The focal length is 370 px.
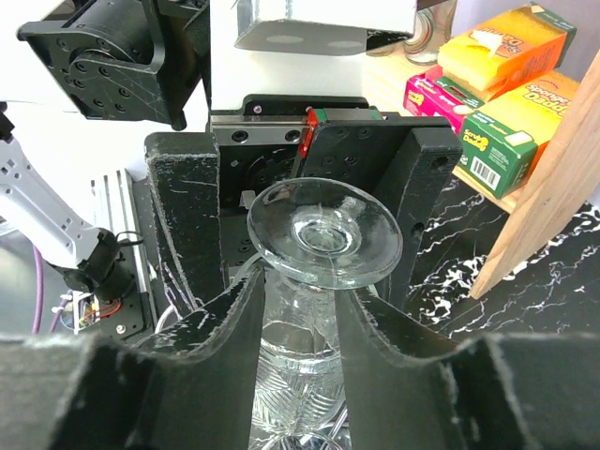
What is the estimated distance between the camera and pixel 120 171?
2.693ft

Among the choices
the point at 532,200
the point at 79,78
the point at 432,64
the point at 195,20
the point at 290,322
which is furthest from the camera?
the point at 432,64

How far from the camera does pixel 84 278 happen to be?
0.536 m

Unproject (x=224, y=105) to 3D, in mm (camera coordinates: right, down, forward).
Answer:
(-29, -45, 135)

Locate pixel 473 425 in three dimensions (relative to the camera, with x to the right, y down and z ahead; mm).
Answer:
(16, 18, 33)

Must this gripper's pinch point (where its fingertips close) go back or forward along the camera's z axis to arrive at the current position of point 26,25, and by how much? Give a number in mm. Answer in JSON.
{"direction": "forward", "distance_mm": 43}

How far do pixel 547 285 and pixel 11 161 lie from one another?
0.711 metres

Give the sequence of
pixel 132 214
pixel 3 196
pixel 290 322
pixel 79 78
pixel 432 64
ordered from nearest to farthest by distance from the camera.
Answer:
pixel 290 322 < pixel 79 78 < pixel 3 196 < pixel 432 64 < pixel 132 214

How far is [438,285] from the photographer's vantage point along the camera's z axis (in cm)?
56.9

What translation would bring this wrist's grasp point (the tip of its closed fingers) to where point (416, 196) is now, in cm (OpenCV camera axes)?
(4.8, -3.3, 0.0)

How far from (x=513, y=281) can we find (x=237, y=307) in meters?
0.570

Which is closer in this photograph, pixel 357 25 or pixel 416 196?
pixel 357 25

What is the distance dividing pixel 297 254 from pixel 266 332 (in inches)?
1.56

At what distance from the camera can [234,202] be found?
14.2cm

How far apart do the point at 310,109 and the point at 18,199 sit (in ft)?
1.374

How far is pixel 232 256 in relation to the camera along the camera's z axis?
145 mm

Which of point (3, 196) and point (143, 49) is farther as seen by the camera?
point (3, 196)

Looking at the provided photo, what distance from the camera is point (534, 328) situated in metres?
0.512

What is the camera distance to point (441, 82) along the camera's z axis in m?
0.440

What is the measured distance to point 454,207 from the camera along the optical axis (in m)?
0.646

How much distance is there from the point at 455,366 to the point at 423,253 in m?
0.596

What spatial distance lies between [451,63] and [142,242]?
596mm

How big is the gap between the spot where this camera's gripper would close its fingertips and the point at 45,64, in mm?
183

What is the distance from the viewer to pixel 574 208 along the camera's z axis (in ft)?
1.697

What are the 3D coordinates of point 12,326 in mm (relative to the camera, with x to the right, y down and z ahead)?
(-504, 169, 629)

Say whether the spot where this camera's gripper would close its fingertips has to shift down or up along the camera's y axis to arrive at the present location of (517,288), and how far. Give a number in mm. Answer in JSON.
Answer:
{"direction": "down", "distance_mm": 70}
